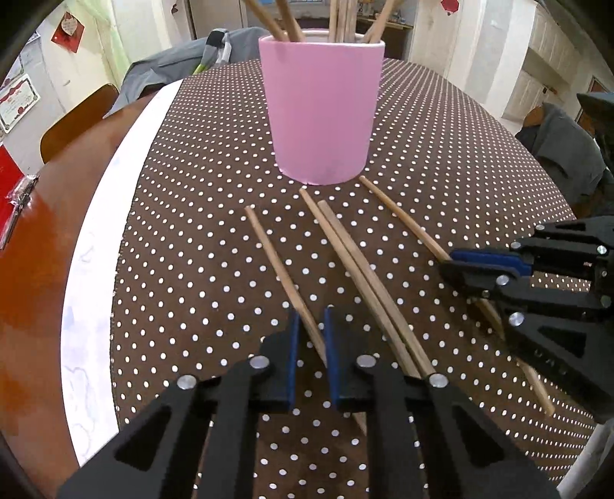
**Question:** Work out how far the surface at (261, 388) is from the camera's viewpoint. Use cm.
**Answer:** 6.6 centimetres.

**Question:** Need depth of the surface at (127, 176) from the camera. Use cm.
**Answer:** 18.5 centimetres.

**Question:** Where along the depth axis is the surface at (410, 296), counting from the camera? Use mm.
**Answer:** 125 millimetres.

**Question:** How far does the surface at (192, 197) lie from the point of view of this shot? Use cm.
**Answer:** 16.3 centimetres.

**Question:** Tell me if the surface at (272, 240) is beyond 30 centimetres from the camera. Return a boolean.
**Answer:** False

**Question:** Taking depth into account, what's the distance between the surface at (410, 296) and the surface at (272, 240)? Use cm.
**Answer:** 8.9 centimetres.

